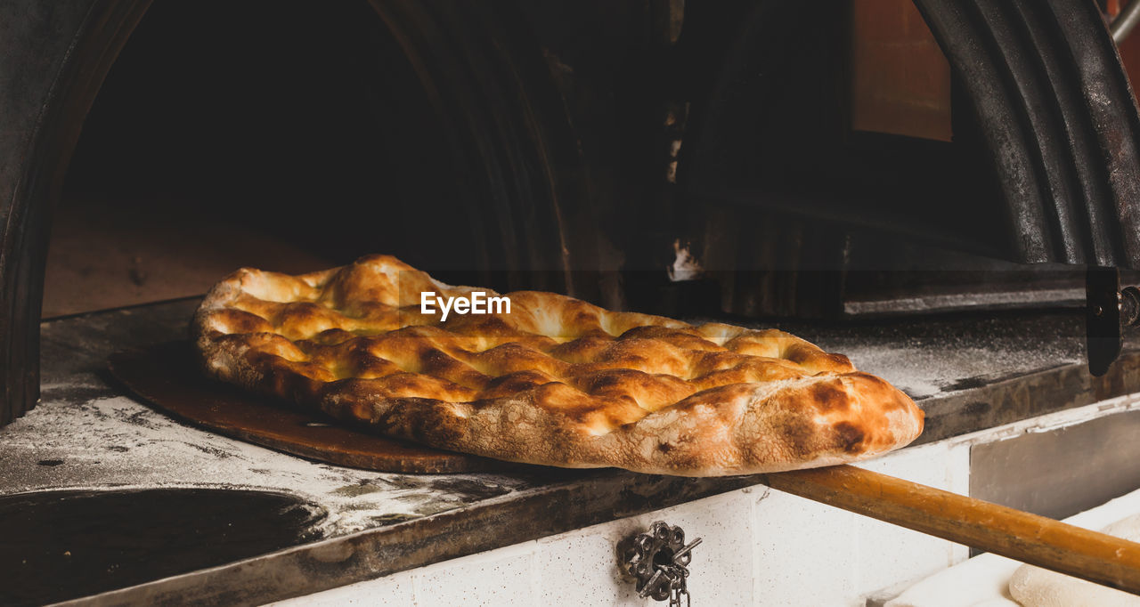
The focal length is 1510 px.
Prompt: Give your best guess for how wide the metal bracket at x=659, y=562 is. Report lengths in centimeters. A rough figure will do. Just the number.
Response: 5

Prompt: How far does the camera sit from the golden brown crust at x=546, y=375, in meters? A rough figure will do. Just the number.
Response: 0.86

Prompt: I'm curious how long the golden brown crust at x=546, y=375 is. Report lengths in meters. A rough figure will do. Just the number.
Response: 0.42

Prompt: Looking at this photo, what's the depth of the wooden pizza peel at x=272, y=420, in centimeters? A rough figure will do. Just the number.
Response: 89

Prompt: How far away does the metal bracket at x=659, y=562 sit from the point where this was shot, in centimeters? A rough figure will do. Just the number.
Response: 86

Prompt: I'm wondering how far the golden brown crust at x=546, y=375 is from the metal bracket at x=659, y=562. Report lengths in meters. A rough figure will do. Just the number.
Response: 0.12

